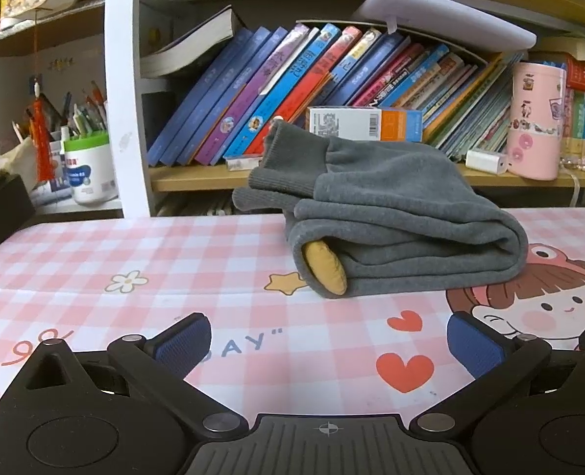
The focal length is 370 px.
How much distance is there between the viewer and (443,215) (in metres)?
0.24

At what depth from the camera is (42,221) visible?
0.47 meters

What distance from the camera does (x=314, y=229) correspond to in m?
0.24

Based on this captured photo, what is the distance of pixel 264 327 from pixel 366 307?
2.79 inches

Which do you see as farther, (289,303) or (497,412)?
(289,303)

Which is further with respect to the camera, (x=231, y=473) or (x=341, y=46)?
(x=341, y=46)

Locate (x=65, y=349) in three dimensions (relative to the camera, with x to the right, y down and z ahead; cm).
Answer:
(-6.3, 3.1, 8.3)

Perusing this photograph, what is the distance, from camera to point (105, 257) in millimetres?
325

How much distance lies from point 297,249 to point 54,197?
0.46m

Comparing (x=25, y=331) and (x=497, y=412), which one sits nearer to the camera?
(x=497, y=412)

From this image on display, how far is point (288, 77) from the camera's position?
435mm

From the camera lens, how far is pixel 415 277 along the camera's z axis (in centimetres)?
25.7

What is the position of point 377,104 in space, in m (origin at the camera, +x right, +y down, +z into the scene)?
(0.109, -0.174, 0.445)

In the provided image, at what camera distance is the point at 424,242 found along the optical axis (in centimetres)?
25.7

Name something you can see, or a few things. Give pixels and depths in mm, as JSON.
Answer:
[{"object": "folded grey garment", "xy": [393, 227], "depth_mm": 248}, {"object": "red tassel", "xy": [41, 144], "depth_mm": 403}, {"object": "white tub", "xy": [87, 168], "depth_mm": 447}]

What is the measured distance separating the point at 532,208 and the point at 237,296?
0.39 m

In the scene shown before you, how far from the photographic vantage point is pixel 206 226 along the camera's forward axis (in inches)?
15.20

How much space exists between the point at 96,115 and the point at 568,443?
66.3 cm
